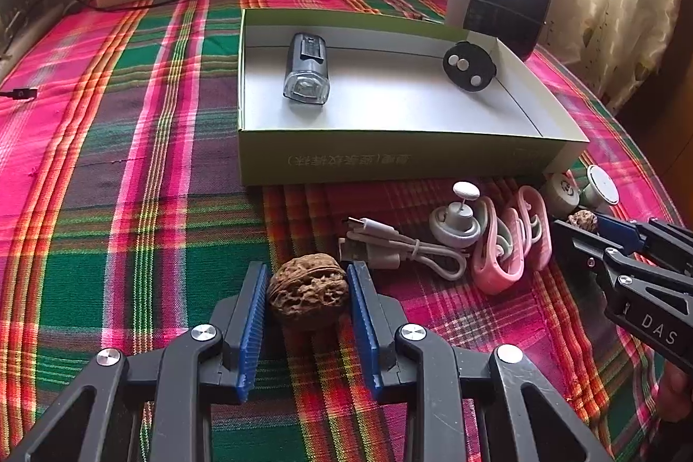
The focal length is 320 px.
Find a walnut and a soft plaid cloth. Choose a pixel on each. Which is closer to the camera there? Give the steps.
Walnut: at (308, 290), depth ≈ 10.3 cm
Soft plaid cloth: at (93, 217), depth ≈ 13.4 cm
Compare the depths: 10.3 < 13.4
Closer to the camera: walnut
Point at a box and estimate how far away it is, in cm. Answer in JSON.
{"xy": [392, 117], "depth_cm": 19.9}
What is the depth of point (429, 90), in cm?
22.7
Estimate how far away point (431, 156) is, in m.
0.154
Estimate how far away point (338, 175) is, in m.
0.156
